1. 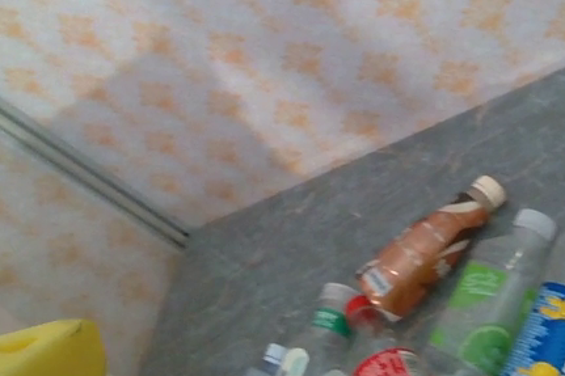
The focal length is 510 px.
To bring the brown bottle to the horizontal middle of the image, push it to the left.
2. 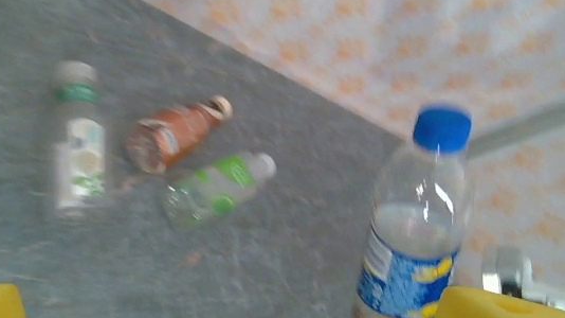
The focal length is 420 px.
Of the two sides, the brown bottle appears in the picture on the left.
